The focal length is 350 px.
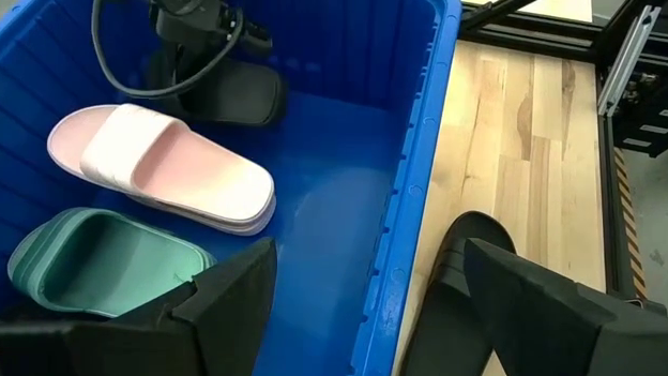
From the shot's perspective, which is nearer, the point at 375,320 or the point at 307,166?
the point at 375,320

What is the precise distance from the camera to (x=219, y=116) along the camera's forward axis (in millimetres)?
424

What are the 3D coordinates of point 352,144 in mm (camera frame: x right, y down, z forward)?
(27, -64, 506)

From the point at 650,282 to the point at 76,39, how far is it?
1765 mm

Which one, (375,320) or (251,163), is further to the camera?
(251,163)

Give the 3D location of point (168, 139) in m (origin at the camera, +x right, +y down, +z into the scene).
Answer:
(-0.189, -0.055, 0.397)

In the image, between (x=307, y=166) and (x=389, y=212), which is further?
(x=307, y=166)

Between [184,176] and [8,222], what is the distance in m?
0.192

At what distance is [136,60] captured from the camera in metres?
0.499

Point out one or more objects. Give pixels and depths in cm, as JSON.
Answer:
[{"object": "black slide", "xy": [232, 92], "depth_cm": 42.4}]

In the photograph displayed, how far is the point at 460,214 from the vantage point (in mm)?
435

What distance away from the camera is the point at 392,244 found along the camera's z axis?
24.2 cm

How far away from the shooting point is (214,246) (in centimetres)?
44.1

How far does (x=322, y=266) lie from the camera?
43.1 centimetres

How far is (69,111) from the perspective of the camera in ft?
1.378

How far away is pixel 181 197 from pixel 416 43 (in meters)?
0.322

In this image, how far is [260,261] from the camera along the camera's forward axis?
3.48 inches

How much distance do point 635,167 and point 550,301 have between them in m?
1.876
